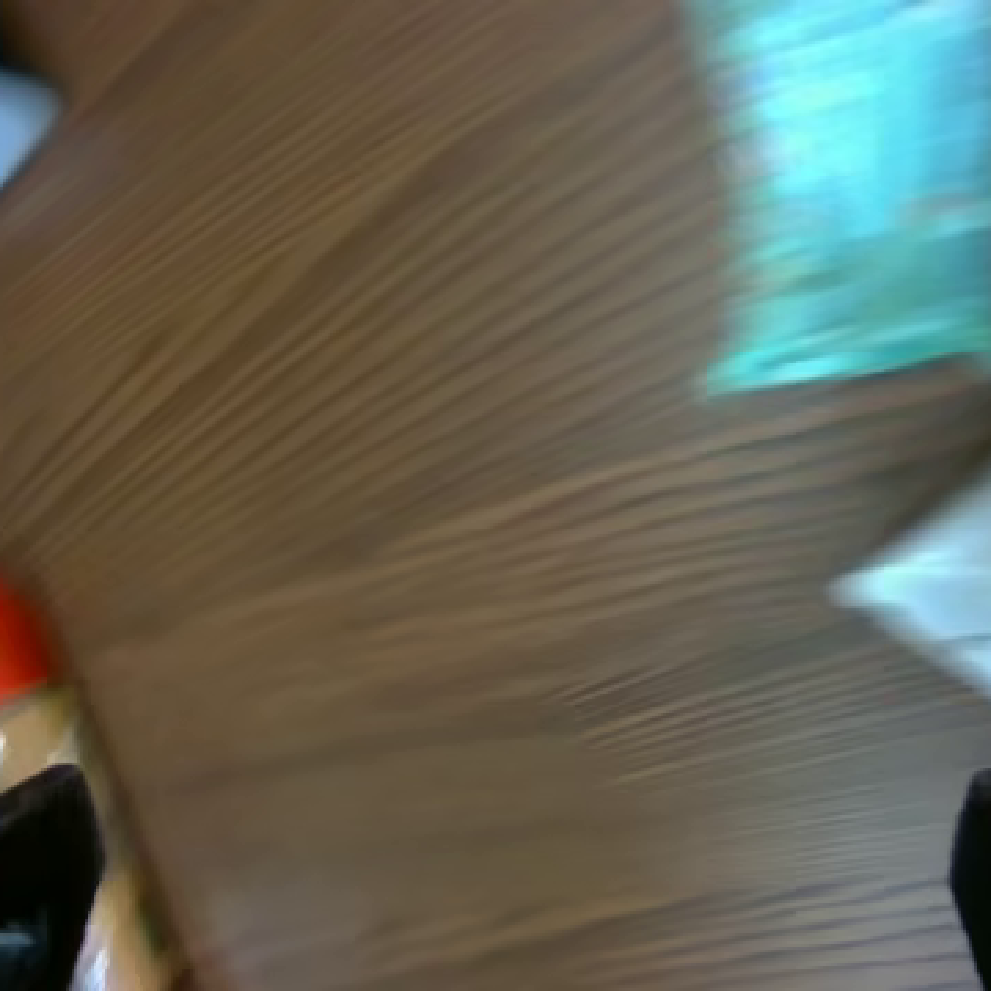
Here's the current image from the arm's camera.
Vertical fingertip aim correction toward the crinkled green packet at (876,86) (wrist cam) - Up
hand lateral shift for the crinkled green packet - Right: 9.5 cm
